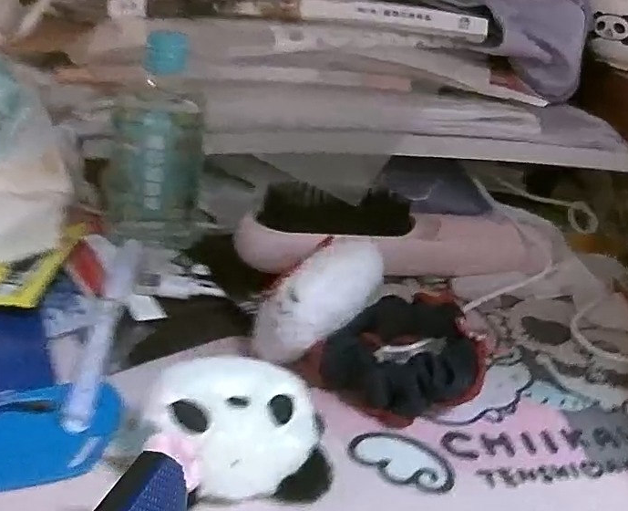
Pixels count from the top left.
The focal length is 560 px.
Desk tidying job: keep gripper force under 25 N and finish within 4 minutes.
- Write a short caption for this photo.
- A panda plush and hair accessories sit on a messy desk below a shelf of papers.
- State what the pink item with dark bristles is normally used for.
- Brushing hair
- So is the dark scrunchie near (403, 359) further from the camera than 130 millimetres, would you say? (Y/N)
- Y
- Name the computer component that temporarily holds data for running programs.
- RAM
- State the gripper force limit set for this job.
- 25 N
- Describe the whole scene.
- A cluttered desk holds a plush panda face, a dark scrunchie, a pink hairbrush and a bottle with a teal cap. Behind them is a shelf stacked with papers and books, and the surface underneath has a cartoon print with lettering. Part of a dark blue gripper shows at the bottom edge.
